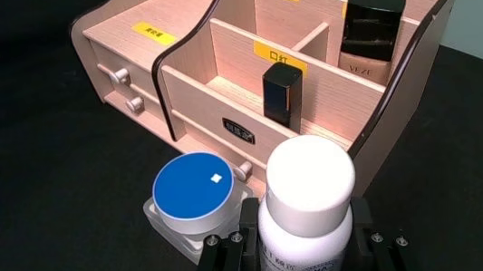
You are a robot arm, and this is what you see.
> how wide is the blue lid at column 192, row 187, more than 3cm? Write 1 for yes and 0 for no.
1
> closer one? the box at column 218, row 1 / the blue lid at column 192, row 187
The blue lid
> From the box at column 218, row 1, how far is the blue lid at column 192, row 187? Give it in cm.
About 15.5cm
